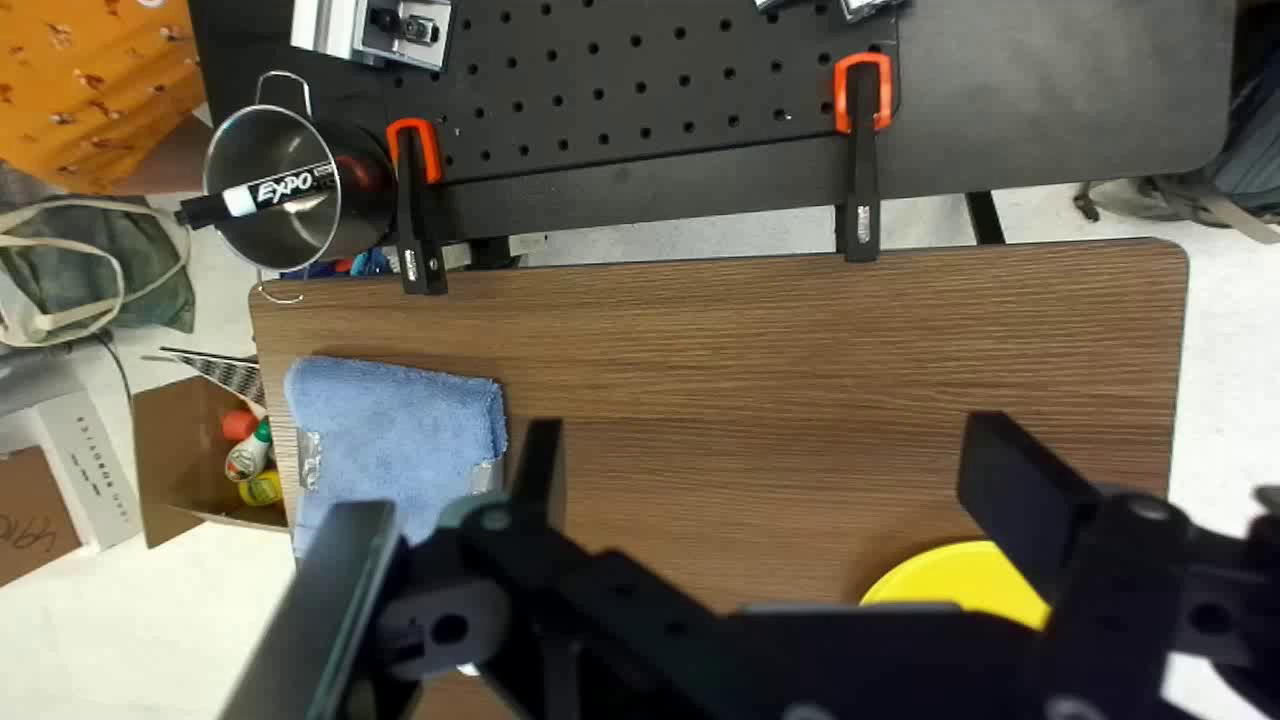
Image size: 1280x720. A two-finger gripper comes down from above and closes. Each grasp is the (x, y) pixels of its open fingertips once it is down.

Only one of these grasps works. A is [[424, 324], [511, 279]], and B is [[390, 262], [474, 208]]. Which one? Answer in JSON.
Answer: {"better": "B", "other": "slips"}

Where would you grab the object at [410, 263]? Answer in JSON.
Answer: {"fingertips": [[394, 219], [460, 198]]}

